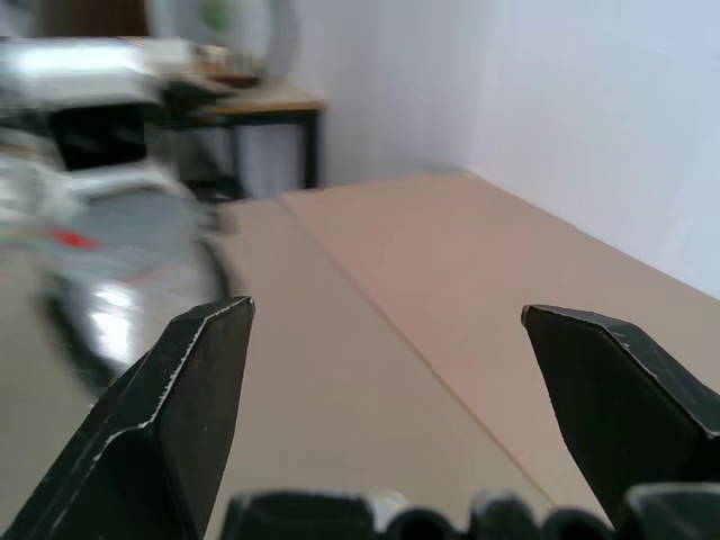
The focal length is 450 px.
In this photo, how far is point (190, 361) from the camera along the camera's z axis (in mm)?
68

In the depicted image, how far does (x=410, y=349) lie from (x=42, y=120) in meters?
0.344

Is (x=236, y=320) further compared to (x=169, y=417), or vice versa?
(x=236, y=320)

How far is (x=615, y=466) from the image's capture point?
72mm

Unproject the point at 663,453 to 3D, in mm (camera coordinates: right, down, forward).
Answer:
(44, 26, 63)

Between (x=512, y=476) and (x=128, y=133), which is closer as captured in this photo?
(x=128, y=133)

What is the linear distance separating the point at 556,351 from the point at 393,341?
35.2 centimetres

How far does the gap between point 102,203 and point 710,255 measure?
652 mm

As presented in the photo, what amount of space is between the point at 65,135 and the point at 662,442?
0.192 metres

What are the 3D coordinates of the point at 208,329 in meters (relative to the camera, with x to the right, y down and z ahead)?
(-0.024, 0.010, 0.075)

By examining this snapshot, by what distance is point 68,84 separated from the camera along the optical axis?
0.496 feet

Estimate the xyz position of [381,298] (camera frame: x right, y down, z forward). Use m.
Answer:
(0.032, 0.032, 0.499)

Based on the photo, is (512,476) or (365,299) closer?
(512,476)

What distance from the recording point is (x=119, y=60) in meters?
0.157

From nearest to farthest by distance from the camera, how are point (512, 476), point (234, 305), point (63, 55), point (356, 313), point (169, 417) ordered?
point (169, 417)
point (234, 305)
point (63, 55)
point (512, 476)
point (356, 313)

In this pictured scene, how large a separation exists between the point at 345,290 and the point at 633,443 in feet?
1.456

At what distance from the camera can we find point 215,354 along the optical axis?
3.05 inches

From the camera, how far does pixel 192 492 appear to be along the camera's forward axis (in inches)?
2.60

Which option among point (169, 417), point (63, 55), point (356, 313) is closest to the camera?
point (169, 417)

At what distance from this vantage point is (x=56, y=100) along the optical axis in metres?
0.151

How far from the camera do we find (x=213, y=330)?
0.253 ft

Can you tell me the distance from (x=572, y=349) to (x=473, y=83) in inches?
33.38

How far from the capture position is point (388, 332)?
1.473ft
